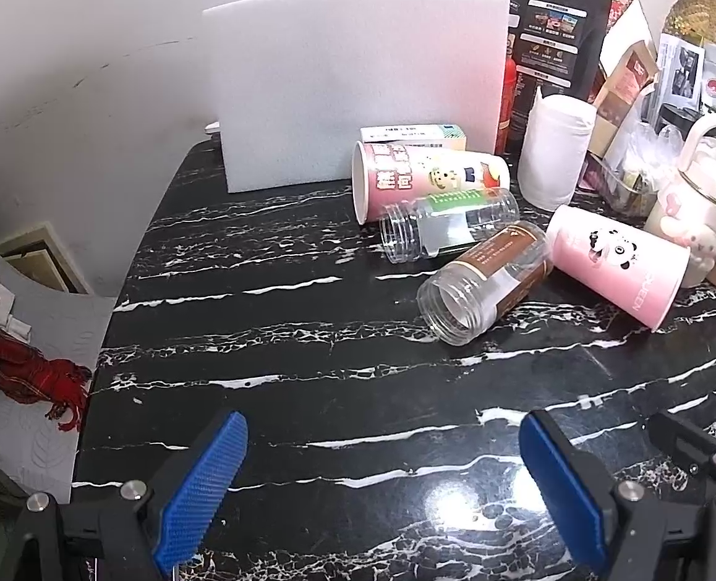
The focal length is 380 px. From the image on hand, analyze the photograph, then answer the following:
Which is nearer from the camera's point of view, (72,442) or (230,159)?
(230,159)

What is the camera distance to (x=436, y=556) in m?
0.190

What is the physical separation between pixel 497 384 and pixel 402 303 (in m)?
0.109

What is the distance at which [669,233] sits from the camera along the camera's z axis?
10.86 inches

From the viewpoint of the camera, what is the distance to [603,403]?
247 millimetres

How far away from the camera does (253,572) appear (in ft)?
0.612

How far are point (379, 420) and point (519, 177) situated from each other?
361 millimetres

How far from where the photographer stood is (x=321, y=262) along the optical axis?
0.373 metres

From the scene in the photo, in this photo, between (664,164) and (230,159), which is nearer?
(664,164)

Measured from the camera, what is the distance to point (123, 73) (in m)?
0.505

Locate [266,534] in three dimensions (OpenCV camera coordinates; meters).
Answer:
(-0.063, 0.157, 0.205)

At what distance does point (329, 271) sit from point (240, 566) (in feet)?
0.878

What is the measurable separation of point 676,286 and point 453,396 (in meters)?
0.210

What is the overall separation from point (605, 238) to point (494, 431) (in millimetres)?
195

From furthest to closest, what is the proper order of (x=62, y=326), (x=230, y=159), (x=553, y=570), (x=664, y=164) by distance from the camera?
(x=62, y=326)
(x=230, y=159)
(x=664, y=164)
(x=553, y=570)

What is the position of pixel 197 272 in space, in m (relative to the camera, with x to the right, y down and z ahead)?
(-0.170, -0.020, 0.377)

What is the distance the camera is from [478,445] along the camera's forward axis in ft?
0.785

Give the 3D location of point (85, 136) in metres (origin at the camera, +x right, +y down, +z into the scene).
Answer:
(-0.549, -0.307, 0.570)

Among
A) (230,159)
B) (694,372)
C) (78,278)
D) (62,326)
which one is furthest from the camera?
(78,278)

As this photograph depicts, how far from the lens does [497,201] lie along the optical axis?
33.6cm

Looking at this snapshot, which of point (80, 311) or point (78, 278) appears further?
point (78, 278)

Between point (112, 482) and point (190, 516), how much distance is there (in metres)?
0.234

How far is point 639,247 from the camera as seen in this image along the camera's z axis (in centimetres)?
26.1
